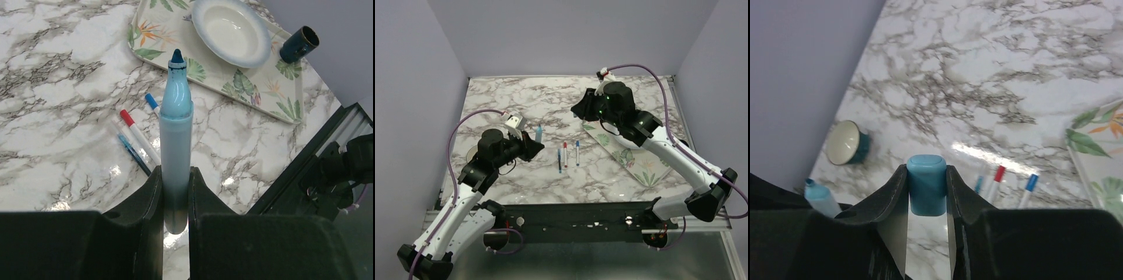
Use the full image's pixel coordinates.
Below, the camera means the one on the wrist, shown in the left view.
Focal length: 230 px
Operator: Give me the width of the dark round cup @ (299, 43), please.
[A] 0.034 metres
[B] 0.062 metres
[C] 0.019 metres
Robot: B
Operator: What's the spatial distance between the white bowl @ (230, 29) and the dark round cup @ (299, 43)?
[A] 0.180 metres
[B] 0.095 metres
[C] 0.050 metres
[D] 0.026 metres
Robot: A
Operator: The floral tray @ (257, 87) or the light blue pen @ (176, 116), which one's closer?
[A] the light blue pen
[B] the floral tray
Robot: A
